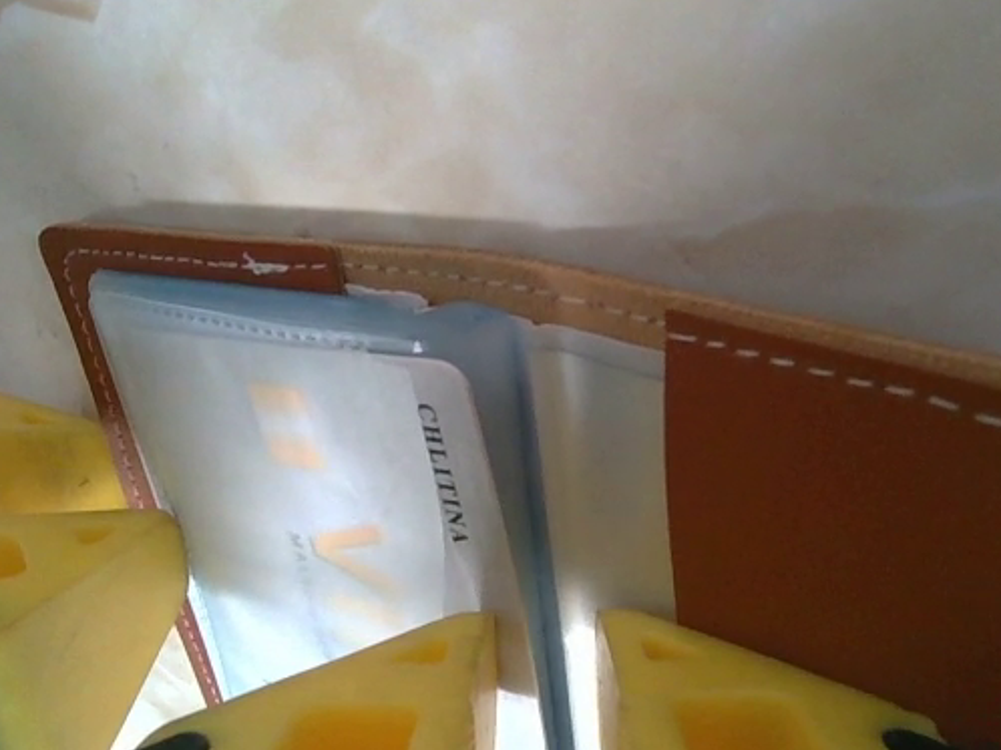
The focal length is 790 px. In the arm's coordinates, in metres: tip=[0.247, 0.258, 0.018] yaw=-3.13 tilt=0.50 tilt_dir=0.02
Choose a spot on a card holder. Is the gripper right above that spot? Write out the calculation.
Card holder: pixel (760, 495)
Spot straight below the gripper: (563, 629)
Error right in the picture ≈ 0.021 m
Error up in the picture ≈ 0.027 m
Picture right, in the arm's axes = (cos(yaw), sin(yaw)) = (cos(-3.13), sin(-3.13)) = (-1.000, -0.012)
Picture up, in the arm's axes = (-sin(yaw), cos(yaw)) = (0.012, -1.000)
Move = error right × picture right + error up × picture up = 0.021 × (-1.000, -0.012) + 0.027 × (0.012, -1.000) = (-0.021, -0.027) m
New position = tip + move = (0.247, 0.258) + (-0.021, -0.027) = (0.226, 0.231) m
Length of the move = √((-0.021)² + (-0.027)²) = 0.034 m
Lined up (within 0.02 m)? 0.034 ≥ 0.02, so no
